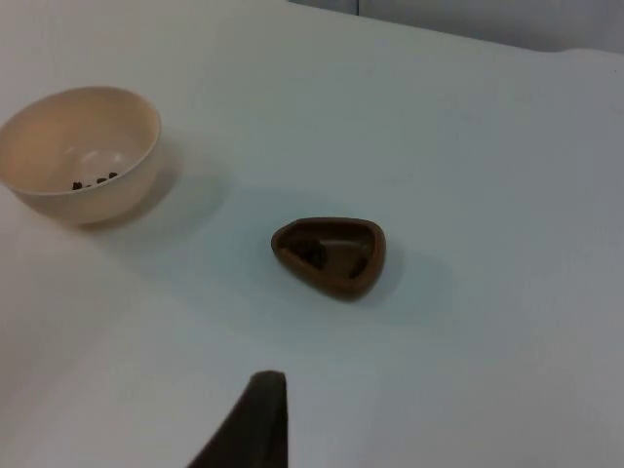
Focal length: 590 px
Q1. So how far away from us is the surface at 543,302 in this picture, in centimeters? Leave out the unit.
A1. 46.7

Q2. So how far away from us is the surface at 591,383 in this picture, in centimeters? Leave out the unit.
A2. 42.0

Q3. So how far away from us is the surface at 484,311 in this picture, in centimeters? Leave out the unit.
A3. 46.4

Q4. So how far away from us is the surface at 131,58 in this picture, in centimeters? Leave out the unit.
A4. 72.6

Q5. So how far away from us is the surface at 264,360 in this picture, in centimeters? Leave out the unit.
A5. 44.5

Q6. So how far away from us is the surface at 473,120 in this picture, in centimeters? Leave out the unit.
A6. 61.8

